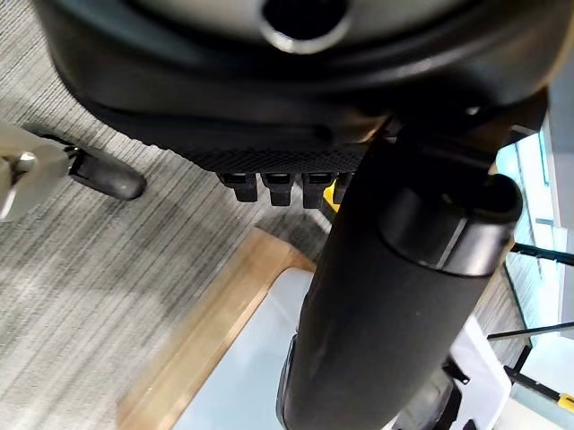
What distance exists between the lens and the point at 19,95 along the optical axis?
42.9 cm

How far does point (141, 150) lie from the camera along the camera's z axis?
518mm

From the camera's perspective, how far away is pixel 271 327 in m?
0.466

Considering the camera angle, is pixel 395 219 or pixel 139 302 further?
pixel 139 302

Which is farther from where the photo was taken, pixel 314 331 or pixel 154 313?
pixel 154 313

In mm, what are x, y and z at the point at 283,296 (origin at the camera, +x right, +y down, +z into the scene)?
(-27, 124, 485)

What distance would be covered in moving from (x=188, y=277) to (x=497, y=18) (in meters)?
0.658

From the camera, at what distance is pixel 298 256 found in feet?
1.692

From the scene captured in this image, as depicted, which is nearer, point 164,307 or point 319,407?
point 319,407

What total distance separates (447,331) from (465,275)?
0.022 metres

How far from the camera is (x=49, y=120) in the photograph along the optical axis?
17.82 inches

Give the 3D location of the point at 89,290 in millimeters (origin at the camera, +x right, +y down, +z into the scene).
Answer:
(-410, 123, 534)

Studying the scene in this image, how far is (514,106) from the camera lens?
0.059m

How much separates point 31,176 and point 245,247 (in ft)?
1.244

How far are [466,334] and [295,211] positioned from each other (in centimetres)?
45.0

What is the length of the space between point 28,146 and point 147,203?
248 mm

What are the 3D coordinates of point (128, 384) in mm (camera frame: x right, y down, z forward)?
(-375, 346, 602)

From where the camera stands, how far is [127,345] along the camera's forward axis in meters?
0.589

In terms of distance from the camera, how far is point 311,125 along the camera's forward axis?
6.5 centimetres

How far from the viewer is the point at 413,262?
71 millimetres

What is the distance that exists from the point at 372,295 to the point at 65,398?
0.763m

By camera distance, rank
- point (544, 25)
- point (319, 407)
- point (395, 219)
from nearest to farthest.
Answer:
point (544, 25) → point (395, 219) → point (319, 407)

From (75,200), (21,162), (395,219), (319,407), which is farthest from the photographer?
(75,200)
